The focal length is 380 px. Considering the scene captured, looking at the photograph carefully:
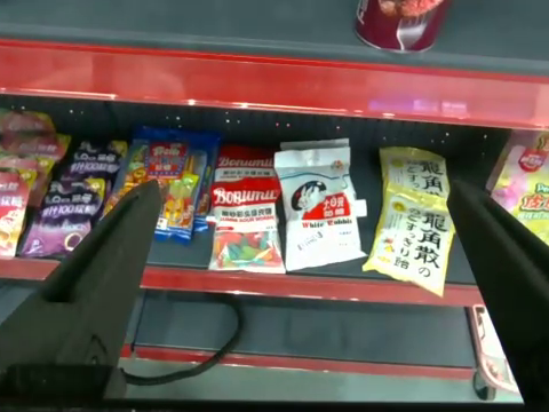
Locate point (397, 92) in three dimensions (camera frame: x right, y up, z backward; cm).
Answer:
(9.3, 8.6, -28.5)

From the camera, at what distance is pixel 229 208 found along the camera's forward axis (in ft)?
2.15

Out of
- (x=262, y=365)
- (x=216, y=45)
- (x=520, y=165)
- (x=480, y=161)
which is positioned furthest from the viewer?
(x=262, y=365)

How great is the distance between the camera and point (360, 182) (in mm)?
737

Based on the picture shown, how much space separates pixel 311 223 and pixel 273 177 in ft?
0.37

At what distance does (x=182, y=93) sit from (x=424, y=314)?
0.94 m

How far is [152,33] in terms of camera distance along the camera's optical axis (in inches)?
11.32

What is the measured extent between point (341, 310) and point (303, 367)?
0.576 feet

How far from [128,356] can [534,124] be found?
96.8cm

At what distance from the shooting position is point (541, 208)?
0.59 metres

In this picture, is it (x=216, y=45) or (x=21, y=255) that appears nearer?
(x=216, y=45)

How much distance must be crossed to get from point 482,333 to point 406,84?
93.9cm

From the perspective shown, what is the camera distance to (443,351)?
3.147 feet

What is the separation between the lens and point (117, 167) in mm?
715

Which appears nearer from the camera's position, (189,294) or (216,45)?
(216,45)

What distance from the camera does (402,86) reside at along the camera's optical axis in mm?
282

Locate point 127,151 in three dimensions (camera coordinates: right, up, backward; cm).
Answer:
(-27.8, 10.2, -71.4)

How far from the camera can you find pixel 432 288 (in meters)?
0.61

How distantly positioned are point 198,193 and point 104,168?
194 mm

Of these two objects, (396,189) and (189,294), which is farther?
(189,294)

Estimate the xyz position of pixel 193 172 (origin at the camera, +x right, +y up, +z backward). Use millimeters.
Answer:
(-149, 62, -698)

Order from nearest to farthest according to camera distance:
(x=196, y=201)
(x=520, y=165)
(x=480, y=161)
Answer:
1. (x=520, y=165)
2. (x=196, y=201)
3. (x=480, y=161)

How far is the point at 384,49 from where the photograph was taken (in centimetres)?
28.4
